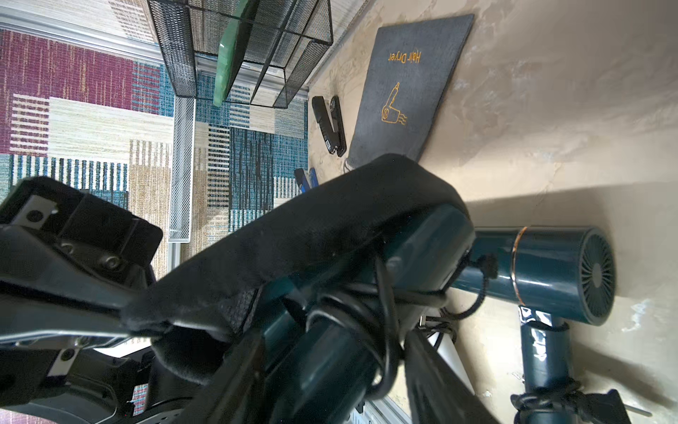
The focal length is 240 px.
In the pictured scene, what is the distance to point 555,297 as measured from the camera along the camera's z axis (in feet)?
0.579

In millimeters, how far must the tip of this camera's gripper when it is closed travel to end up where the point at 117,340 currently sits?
121

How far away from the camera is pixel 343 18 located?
570mm

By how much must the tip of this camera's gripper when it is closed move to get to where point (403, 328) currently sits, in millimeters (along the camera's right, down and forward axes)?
(28, -4, 5)

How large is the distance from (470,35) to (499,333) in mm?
340

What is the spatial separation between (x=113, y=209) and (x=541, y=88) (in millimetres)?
379

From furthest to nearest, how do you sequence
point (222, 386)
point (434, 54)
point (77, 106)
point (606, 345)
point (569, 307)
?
point (77, 106)
point (434, 54)
point (606, 345)
point (569, 307)
point (222, 386)

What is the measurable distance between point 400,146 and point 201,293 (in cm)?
37.8

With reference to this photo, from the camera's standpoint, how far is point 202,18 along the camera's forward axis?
0.569m

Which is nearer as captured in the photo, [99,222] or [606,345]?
[99,222]

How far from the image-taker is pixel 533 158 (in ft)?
0.802

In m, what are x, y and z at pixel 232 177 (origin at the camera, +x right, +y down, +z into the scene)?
(-0.338, -0.099, 0.786)

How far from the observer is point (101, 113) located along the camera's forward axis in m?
0.636

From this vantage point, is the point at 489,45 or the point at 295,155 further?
the point at 295,155

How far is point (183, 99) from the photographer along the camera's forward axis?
68.9 cm

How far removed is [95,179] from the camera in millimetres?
630

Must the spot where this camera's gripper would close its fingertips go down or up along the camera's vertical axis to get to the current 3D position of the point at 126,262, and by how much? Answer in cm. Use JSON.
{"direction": "up", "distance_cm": 2.1}

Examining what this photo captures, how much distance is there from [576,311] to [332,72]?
0.667m

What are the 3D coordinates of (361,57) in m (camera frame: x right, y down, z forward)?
(0.058, -0.314, 0.525)

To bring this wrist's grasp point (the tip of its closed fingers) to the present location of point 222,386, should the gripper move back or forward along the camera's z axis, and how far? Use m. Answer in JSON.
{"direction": "back", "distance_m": 0.029}

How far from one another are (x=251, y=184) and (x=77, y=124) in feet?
1.476

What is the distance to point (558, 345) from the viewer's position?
0.640 ft

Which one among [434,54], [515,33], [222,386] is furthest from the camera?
[434,54]

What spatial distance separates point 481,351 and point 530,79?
0.291 m

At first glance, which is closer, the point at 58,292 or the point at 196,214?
the point at 58,292

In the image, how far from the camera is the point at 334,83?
2.115ft

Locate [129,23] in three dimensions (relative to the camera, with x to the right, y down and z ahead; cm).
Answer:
(-51.2, -43.1, 58.9)
